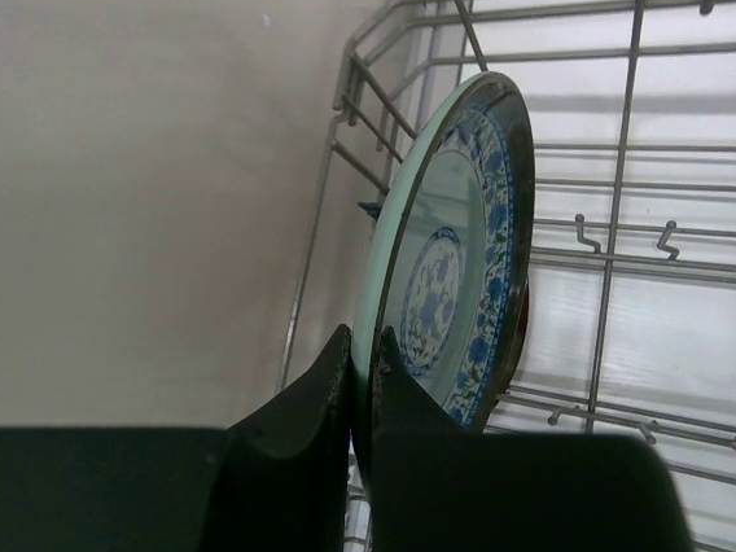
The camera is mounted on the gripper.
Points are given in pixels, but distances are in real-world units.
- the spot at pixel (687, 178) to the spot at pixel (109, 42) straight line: 346 millimetres
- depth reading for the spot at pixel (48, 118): 174 millimetres
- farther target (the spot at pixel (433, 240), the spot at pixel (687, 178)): the spot at pixel (687, 178)
